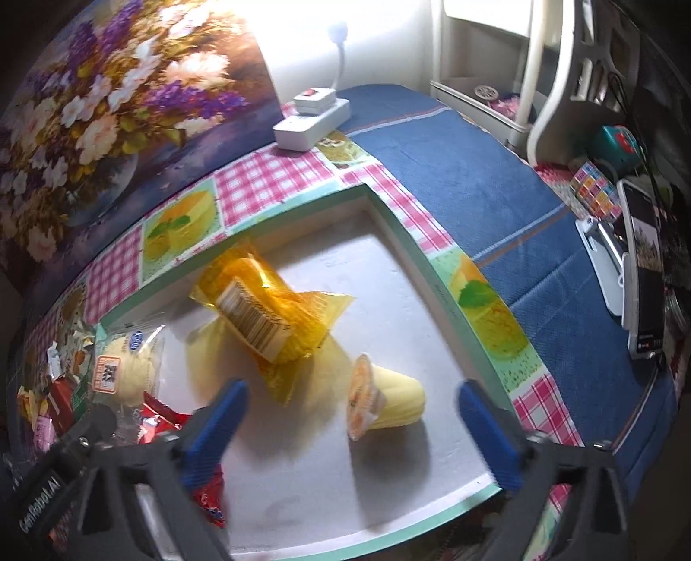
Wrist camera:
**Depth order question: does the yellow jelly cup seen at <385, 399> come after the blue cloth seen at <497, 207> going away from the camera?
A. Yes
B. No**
B. No

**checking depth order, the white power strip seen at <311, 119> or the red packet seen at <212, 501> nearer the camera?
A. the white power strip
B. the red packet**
B. the red packet

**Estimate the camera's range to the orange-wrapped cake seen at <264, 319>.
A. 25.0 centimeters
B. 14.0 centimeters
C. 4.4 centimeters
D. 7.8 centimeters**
B. 14.0 centimeters

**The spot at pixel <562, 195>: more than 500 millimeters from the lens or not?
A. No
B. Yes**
A. No

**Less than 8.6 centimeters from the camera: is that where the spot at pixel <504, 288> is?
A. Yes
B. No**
B. No

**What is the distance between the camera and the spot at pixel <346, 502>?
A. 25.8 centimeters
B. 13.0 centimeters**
B. 13.0 centimeters

